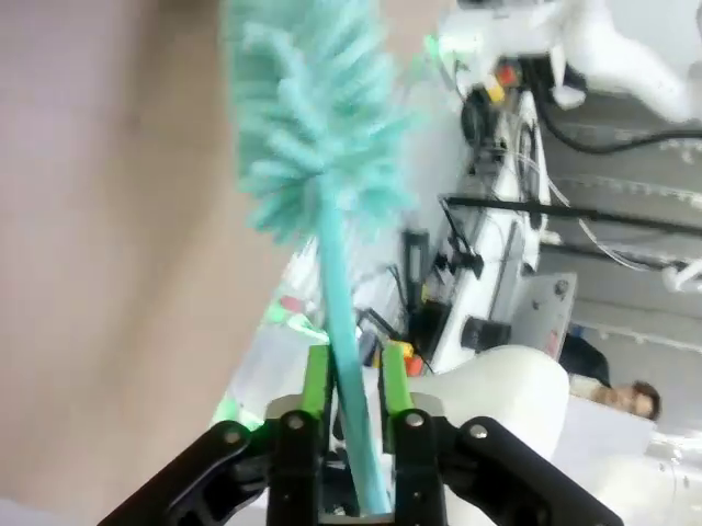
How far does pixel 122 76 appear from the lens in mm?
218

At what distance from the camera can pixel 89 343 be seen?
0.770 feet

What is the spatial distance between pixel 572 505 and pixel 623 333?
2764mm

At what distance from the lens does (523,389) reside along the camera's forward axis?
332mm

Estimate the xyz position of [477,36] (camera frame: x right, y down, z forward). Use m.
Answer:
(0.271, -0.501, 0.728)

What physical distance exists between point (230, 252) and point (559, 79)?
2.286 metres

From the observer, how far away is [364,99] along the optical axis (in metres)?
0.142

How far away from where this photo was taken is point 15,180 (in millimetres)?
177

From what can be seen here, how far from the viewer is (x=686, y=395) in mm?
1757

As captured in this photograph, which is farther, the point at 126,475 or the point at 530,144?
the point at 530,144

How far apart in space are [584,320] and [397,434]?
109.31 inches

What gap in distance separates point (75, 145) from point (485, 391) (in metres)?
0.392

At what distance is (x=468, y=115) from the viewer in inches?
37.75

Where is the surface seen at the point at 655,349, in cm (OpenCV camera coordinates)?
(196.0, 51.5, 200.7)

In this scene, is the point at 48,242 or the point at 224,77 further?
the point at 224,77

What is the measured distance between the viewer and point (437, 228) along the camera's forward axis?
897mm

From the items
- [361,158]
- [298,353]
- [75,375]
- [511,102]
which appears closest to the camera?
[361,158]

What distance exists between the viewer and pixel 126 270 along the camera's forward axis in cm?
25.2

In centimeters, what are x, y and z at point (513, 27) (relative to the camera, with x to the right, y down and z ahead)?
(34.0, -50.6, 68.0)

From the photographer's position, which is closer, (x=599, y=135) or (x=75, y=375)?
(x=75, y=375)

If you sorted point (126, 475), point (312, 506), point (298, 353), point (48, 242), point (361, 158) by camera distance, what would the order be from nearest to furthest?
point (312, 506) < point (361, 158) < point (48, 242) < point (126, 475) < point (298, 353)

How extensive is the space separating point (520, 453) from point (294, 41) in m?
0.156

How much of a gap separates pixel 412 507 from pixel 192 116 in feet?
0.952
